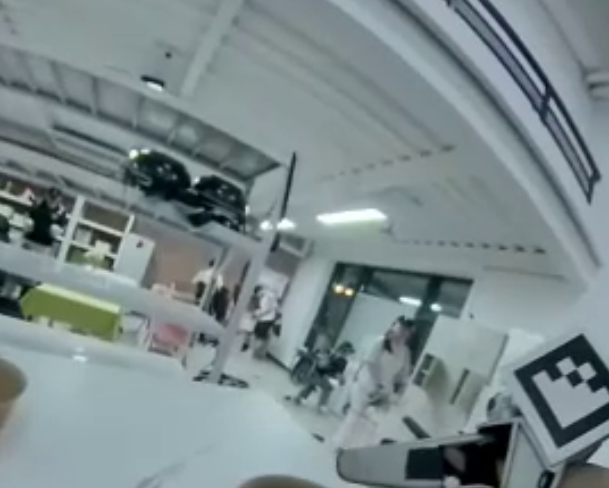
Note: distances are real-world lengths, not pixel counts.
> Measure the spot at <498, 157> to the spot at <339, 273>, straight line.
3.73 m.
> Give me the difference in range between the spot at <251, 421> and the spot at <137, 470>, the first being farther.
0.21 m.
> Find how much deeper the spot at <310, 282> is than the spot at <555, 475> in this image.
5.49 m.
